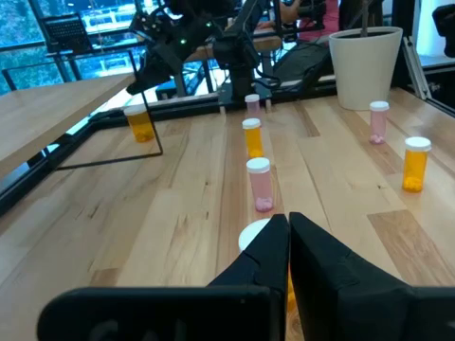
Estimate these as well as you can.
Set the gripper width for the white pot seen at (364, 56): how wide is it in centimeters? Just the number. -> 11.2
Which one is deeper in the image, the white cap seen at (417, 143) or the white pot seen at (364, 56)? -> white pot
